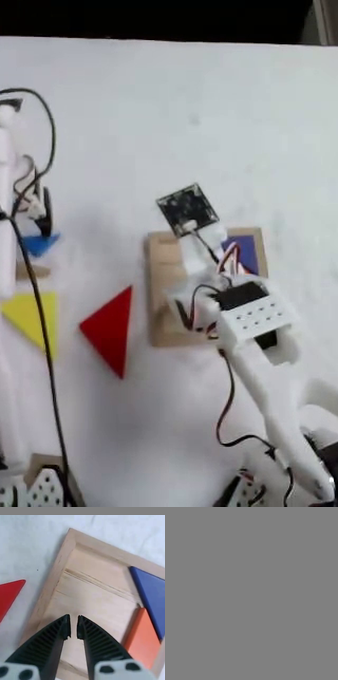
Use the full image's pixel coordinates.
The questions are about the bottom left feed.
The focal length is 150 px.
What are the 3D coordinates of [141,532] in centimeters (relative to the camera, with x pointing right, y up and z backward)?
(5.2, 5.8, -13.9)

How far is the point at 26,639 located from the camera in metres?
0.132

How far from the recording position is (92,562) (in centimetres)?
13.5

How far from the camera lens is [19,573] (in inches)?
5.23

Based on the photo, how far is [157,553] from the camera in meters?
0.140

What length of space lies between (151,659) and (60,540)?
0.130m

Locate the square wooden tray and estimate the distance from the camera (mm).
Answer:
[54,582], 132 mm

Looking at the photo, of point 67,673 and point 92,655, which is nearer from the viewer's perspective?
point 92,655

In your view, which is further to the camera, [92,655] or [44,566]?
[44,566]

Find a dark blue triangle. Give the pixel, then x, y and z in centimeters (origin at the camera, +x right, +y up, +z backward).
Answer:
[158,598], at (6.5, 0.0, -13.5)

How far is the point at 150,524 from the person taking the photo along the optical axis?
5.50 inches

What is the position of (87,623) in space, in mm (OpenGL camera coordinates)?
(3, -20, -117)

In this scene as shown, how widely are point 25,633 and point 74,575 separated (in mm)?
64

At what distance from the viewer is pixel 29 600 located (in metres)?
0.134

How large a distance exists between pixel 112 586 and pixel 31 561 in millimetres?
74

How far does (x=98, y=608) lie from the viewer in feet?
0.442

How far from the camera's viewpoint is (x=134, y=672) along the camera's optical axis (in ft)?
0.233
